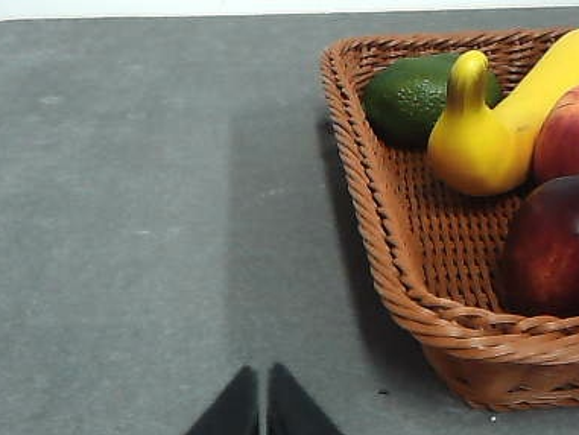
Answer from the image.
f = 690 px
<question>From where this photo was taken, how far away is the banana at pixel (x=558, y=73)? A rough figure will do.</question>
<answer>Roughly 0.40 metres.</answer>
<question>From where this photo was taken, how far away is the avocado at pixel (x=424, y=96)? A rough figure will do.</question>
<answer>Roughly 0.41 metres.</answer>
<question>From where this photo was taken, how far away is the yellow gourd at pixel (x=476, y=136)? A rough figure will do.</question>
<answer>Roughly 0.33 metres.</answer>
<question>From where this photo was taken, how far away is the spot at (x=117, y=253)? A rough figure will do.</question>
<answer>Roughly 0.36 metres.</answer>
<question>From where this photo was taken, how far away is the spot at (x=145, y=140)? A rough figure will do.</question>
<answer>Roughly 0.47 metres.</answer>
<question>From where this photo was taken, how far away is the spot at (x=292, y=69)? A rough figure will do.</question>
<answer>Roughly 0.59 metres.</answer>
